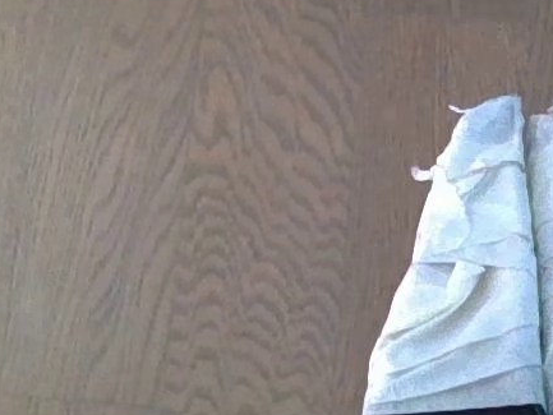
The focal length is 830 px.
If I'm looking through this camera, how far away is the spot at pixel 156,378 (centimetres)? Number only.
67.9

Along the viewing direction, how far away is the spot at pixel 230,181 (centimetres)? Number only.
67.2

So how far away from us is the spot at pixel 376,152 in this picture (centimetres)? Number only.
65.0

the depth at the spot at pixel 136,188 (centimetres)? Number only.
68.7

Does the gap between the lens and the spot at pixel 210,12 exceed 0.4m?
Yes.

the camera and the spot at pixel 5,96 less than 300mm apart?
No.

